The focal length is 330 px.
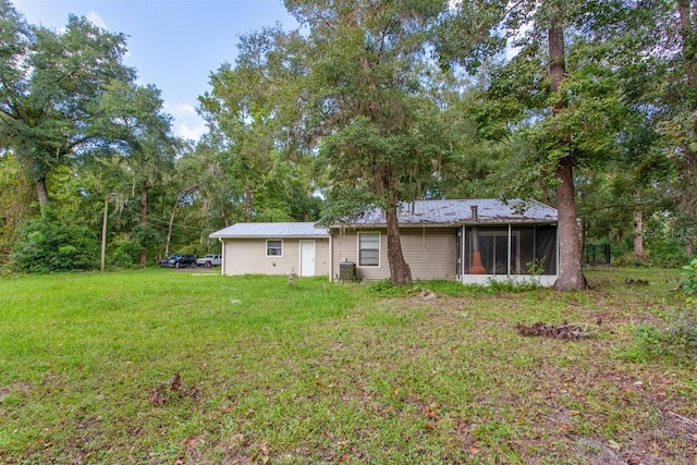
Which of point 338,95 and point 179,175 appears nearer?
point 338,95

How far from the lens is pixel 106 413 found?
2.73m

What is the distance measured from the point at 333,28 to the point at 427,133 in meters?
3.65

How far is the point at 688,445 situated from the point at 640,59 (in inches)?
331

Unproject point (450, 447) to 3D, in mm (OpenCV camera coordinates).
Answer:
(692, 1459, 2238)

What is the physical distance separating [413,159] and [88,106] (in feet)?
58.2

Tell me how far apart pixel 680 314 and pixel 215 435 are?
4.91m

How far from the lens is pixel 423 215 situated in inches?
473

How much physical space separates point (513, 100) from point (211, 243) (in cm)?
2294

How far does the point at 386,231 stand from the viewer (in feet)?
39.1

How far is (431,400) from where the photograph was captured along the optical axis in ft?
9.40

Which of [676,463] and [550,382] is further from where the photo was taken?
[550,382]

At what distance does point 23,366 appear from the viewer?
370 centimetres

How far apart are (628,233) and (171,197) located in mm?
31928

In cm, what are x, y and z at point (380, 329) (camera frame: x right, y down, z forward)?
(50, 151, 512)

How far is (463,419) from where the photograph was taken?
2553 mm

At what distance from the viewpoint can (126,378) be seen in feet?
11.1

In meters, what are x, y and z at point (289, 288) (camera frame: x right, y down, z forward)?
(-1.74, 1.63, 9.67)

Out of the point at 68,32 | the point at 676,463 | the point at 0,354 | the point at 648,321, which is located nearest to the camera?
the point at 676,463

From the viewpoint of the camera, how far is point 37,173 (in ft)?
54.8

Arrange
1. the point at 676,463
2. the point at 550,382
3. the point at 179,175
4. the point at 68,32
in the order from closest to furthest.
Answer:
the point at 676,463, the point at 550,382, the point at 68,32, the point at 179,175

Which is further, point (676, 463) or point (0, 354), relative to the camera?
point (0, 354)

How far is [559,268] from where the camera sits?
28.4 feet
